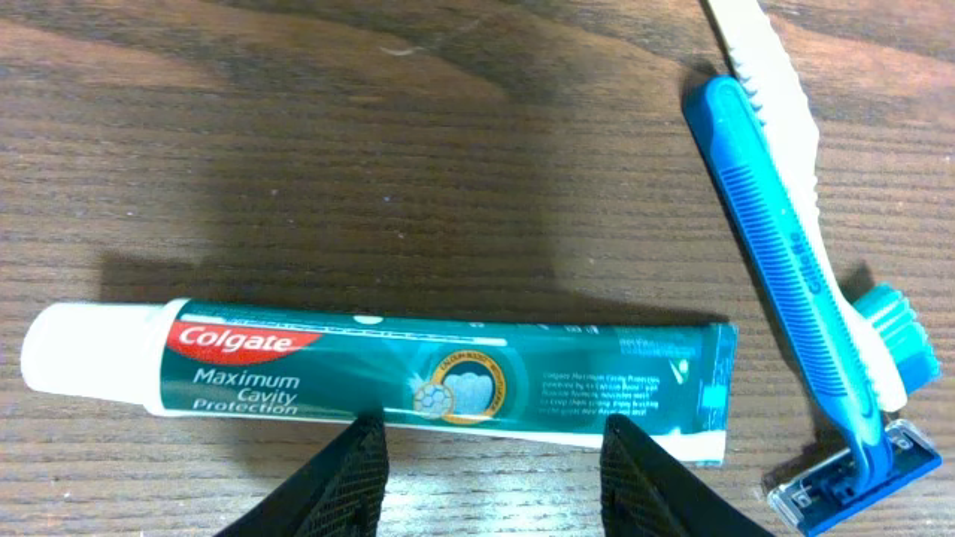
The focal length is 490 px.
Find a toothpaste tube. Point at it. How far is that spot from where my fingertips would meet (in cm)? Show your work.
Where the fingertips would meet: at (477, 441), depth ≈ 9.5 cm
Toothpaste tube: at (187, 357), depth ≈ 9.2 cm
Ahead = object depth - fingertip depth = 9.2 - 9.5 = -0.3 cm
Right of the fingertips ≈ -5.6 cm
Down from the fingertips ≈ -1.7 cm
Total distance = √(ahead² + right² + down²) = √((-0.3)² + (-5.6)² + (-1.7)²) = 5.9 cm
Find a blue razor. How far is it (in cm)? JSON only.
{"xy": [890, 455], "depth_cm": 11.5}
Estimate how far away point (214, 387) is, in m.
0.093
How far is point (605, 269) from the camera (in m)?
0.116
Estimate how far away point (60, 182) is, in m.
0.098
